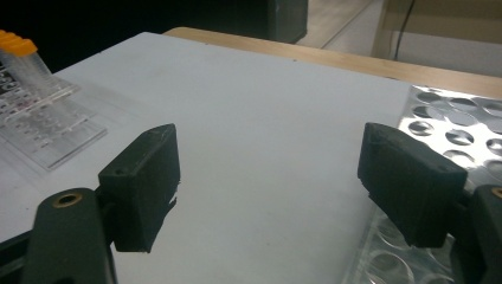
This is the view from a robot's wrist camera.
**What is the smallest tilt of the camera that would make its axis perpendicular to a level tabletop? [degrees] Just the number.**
47

